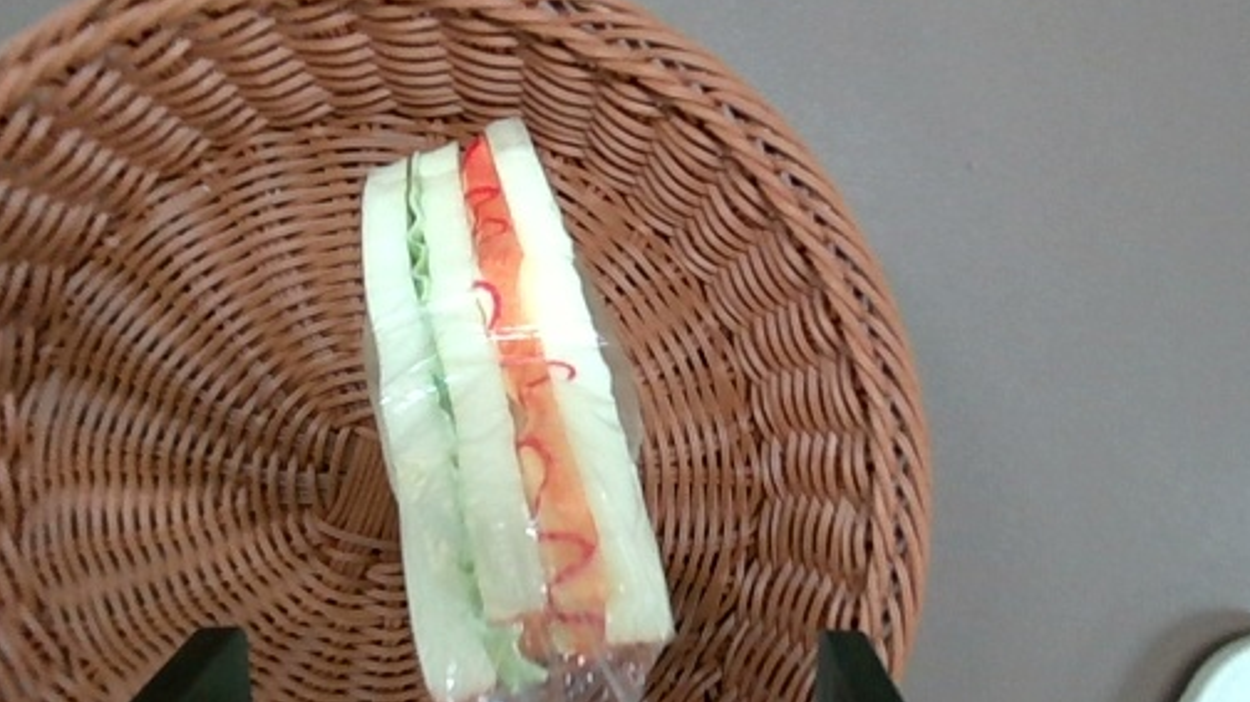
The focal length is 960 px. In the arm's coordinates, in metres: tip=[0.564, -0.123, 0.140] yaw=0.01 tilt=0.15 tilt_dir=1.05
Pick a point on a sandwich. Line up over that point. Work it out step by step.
Sandwich: at (509, 413)
Going straight down, the gripper lands at: (540, 608)
Offset right in the image ≈ -0.006 m
Offset up in the image ≈ 0.034 m
Image right, in the arm's axes = (cos(yaw), sin(yaw)) = (cos(0.01), sin(0.01)) = (1.000, 0.010)
Image up, in the arm's axes = (-sin(yaw), cos(yaw)) = (-0.010, 1.000)
Move = offset right × image right + offset up × image up = -0.006 × (1.000, 0.010) + 0.034 × (-0.010, 1.000) = (-0.006, 0.034) m
New position = tip + move = (0.564, -0.123) + (-0.006, 0.034) = (0.558, -0.089) m
Distance to move = √((-0.006)² + 0.034²) = 0.035 m
Lined up before moving (within 0.02 m)? 0.035 ≥ 0.02, so no
